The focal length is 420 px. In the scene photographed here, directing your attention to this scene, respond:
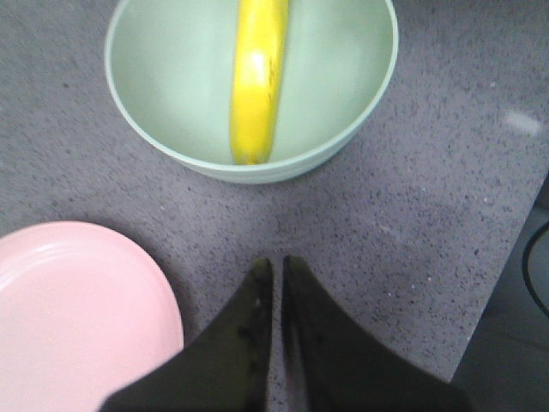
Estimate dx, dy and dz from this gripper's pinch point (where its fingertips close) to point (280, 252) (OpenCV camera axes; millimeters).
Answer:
(5, 15, 204)

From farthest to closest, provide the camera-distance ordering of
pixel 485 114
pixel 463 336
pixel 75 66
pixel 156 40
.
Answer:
pixel 75 66 > pixel 485 114 > pixel 156 40 > pixel 463 336

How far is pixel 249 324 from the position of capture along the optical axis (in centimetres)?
7.8

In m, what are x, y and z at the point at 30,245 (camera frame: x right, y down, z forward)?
(-0.184, 0.043, 0.321)

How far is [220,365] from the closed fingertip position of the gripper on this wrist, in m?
0.054

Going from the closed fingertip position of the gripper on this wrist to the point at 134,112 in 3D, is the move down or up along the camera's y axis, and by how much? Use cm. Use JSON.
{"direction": "up", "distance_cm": 8.1}

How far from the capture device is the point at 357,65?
318 mm

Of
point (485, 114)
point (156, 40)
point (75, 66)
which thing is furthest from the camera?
point (75, 66)

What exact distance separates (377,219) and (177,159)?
0.161m

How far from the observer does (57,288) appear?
316mm

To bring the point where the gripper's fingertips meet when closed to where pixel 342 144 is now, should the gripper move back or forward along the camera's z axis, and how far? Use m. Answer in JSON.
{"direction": "forward", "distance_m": 0.160}

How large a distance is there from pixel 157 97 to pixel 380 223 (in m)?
0.193

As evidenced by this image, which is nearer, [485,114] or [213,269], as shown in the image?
[213,269]

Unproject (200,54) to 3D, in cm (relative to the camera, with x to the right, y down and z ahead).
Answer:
(-6.4, -11.5, 36.3)

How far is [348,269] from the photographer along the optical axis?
313 mm

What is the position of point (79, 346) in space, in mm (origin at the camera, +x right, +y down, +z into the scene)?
(-138, 111, 301)

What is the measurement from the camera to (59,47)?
1.323ft

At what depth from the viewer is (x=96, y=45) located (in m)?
0.401

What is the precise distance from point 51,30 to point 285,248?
1.022 ft

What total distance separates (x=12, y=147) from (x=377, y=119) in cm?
31.2

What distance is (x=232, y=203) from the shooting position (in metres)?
0.336

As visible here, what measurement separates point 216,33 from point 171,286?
0.701 ft

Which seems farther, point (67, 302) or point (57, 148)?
point (57, 148)

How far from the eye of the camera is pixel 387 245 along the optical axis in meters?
0.318

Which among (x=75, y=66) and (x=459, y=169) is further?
(x=75, y=66)

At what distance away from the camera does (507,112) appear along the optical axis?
0.352 m

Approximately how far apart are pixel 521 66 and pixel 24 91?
440 mm
